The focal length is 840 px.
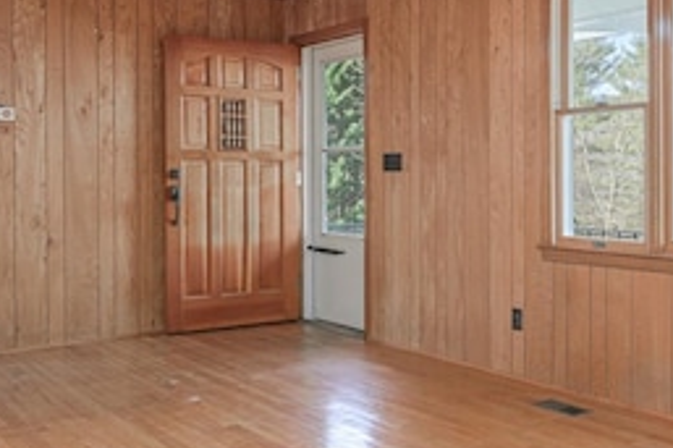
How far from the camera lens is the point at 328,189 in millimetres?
6758

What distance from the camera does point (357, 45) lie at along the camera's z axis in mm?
6297

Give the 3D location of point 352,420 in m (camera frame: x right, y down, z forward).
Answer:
(0.09, 0.91, 4.02)

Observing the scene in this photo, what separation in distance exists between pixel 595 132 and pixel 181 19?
3.63 meters

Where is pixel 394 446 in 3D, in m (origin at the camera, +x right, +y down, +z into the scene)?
(0.25, 0.93, 3.58)

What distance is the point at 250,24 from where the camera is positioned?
6932 millimetres

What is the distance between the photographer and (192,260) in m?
6.42

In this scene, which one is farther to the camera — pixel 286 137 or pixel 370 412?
pixel 286 137

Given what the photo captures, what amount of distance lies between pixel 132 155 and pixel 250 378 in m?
2.24

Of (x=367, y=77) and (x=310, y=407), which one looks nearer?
(x=310, y=407)

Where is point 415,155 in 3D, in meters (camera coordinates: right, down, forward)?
(0.52, -0.44, 5.46)

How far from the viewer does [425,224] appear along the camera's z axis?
17.7ft

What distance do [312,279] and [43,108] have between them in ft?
7.41

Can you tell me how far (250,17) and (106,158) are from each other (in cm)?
159

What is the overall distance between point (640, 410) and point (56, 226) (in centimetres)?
414

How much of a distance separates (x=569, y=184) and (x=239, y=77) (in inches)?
120

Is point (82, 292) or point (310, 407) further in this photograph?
point (82, 292)

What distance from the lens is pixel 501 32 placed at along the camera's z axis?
184 inches

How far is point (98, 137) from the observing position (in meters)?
6.33

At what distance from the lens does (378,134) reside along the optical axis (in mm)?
5825

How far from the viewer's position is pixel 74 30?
622 centimetres
